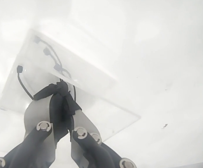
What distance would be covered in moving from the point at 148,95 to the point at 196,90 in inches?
2.11

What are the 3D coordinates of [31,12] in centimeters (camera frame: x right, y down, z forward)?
(-4.6, -4.7, 8.1)

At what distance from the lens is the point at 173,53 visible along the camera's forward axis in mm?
138

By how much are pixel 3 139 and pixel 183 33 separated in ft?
0.725

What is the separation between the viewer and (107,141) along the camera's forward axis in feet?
0.685

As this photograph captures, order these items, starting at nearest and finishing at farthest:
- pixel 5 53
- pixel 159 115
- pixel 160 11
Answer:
pixel 5 53 → pixel 160 11 → pixel 159 115

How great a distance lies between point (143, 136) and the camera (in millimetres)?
223

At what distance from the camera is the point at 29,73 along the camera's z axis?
0.339ft

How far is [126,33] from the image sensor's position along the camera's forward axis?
113mm

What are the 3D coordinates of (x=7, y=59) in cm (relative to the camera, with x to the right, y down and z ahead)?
(-7.4, -2.0, 9.1)

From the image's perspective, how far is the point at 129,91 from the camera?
0.152 m

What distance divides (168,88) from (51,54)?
0.129 meters

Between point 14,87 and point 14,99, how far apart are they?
0.052ft

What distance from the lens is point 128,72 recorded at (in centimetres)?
13.6

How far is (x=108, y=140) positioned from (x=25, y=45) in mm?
182

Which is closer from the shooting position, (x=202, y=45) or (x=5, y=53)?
(x=5, y=53)

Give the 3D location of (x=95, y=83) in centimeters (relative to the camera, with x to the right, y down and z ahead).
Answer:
(-0.7, 0.0, 13.2)

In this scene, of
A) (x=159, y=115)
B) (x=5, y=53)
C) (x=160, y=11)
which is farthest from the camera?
(x=159, y=115)

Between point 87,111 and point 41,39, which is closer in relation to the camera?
point 41,39

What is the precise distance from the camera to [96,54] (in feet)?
0.374

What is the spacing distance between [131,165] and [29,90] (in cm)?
10.2

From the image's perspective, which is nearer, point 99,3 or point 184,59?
point 99,3

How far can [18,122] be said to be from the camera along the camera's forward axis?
13.2 centimetres
